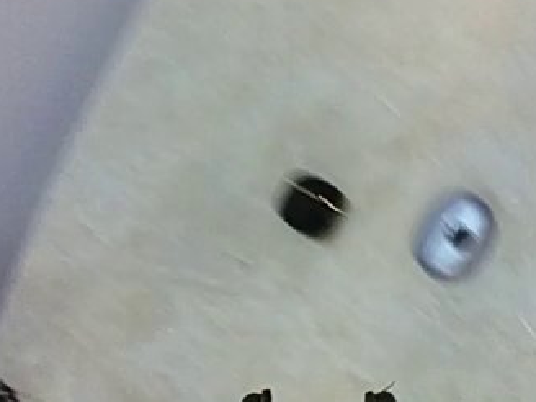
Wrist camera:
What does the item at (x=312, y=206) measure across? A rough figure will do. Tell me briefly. Just about 52 mm.
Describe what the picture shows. A blurry view of a pale, mottled surface shows a rounded black spot with a thin light strand across it, a pale blue item with a dark centre to its right, and dark tips at the bottom edge.
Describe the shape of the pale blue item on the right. It is a rounded oval.
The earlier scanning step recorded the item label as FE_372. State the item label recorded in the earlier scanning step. The recorded item label is FE_372.
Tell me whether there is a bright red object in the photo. No, there is no bright red object in the photo.
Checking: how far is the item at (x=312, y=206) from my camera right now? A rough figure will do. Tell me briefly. Depth: 436 mm.
